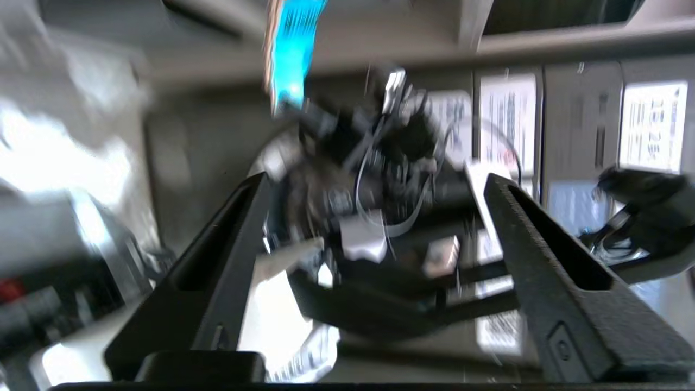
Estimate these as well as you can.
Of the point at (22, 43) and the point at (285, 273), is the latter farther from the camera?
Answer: no
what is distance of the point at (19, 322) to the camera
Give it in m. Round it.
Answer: 0.50
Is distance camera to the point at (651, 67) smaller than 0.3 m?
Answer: no
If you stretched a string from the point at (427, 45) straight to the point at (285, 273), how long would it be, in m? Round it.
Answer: 0.62
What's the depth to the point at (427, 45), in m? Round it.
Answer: 0.75
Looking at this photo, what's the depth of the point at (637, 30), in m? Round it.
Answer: 0.65
